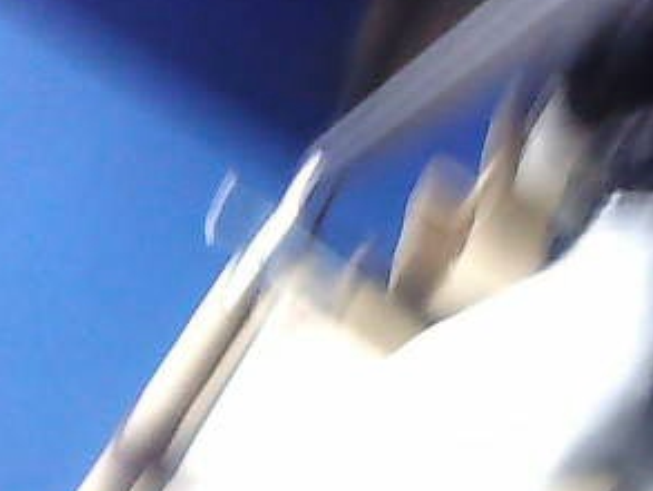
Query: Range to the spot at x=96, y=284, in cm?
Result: Its depth is about 58.6 cm.
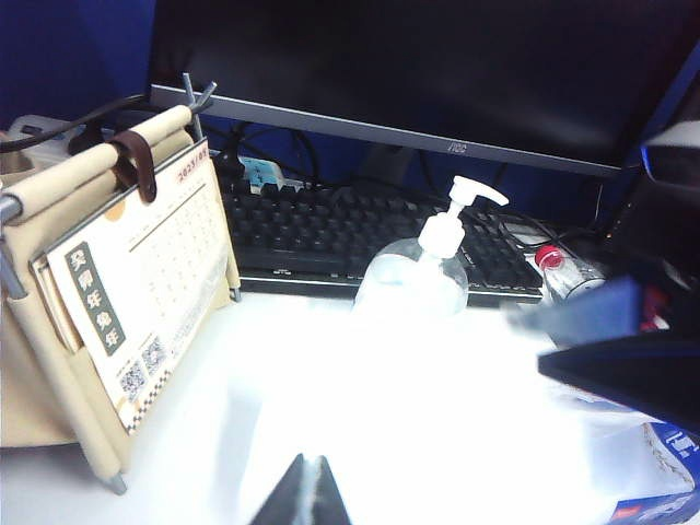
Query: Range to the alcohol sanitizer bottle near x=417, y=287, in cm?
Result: Its depth is about 37.2 cm.
